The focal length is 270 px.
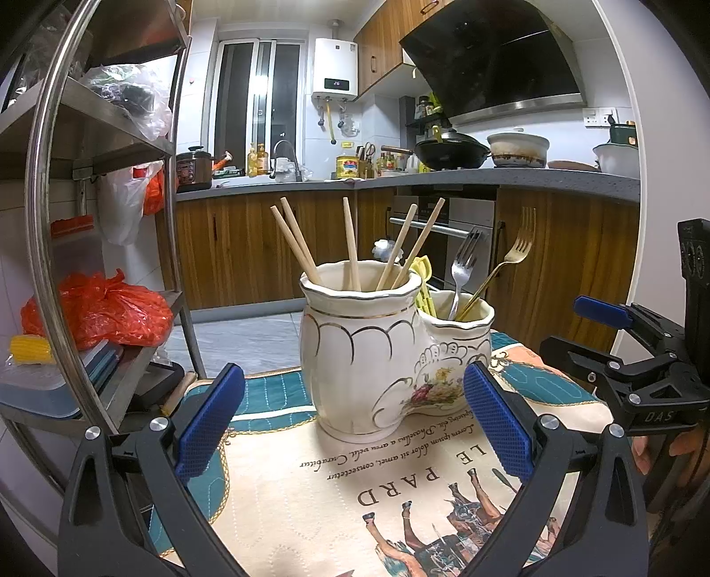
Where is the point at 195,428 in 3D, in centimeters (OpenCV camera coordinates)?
(-4.7, 4.2, 6.6)

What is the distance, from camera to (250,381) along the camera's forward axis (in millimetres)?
261

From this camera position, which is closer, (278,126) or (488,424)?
(488,424)

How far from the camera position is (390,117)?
1.76 m

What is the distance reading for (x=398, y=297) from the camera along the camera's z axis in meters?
0.16

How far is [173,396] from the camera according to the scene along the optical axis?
0.60m

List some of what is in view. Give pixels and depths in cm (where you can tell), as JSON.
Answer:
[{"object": "steel rack", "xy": [43, 166]}, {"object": "silver fork", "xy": [462, 266], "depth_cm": 25.8}, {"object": "gold fork", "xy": [515, 253], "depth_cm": 22.6}, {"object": "cream ceramic double-pot holder", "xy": [364, 355], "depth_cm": 16.2}, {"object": "counter", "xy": [444, 178], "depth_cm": 77.9}, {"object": "mat", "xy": [337, 484], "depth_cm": 15.9}]

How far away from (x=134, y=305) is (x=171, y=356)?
2.984 feet

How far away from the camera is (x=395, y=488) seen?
156 millimetres

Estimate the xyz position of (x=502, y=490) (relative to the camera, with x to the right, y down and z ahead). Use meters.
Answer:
(0.111, 0.146, 0.138)

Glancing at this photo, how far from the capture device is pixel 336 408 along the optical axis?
180 mm

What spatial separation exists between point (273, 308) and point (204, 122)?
1498mm

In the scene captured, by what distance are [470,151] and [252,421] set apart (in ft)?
4.00

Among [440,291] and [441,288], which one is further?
[441,288]

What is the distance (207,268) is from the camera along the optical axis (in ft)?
4.61

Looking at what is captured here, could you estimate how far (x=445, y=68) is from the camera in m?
1.00

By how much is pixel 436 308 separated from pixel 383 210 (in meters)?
1.09
